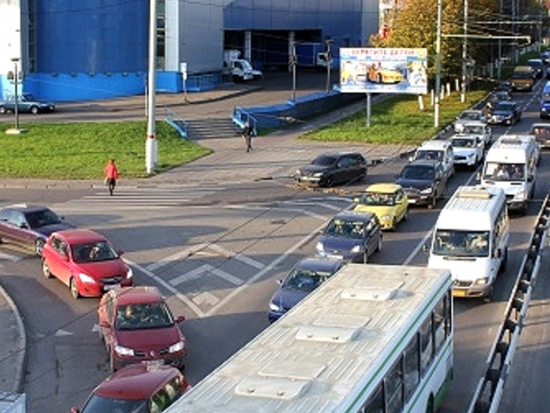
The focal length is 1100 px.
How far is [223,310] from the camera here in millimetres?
25581

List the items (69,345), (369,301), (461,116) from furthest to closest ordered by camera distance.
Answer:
(461,116), (69,345), (369,301)

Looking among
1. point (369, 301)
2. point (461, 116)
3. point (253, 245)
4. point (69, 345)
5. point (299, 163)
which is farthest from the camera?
point (461, 116)

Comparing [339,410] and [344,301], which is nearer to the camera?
[339,410]

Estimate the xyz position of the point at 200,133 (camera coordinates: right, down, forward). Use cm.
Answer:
(-422, -408, 6206)

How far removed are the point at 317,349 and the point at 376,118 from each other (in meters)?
56.4

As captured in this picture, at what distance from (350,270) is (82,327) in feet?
25.3

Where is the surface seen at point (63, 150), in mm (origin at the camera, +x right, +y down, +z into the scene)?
(-10352, -2749, 53951)

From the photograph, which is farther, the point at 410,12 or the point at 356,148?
the point at 410,12

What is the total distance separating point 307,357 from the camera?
536 inches

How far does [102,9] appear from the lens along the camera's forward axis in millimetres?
80200

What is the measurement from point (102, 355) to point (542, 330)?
9344 mm

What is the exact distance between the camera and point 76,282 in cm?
2671

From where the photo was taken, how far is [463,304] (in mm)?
25558

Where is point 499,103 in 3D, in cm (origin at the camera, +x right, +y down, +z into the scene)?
(1393, -639, 6818)

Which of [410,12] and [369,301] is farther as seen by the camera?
[410,12]

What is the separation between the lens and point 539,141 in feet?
180

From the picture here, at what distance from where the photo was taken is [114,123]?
61.7 metres

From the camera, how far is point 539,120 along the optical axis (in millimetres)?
69886

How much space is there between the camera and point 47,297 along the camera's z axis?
26969 mm

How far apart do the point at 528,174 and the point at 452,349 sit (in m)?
19.8

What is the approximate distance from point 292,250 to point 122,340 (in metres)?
12.1

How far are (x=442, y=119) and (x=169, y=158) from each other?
74.7ft
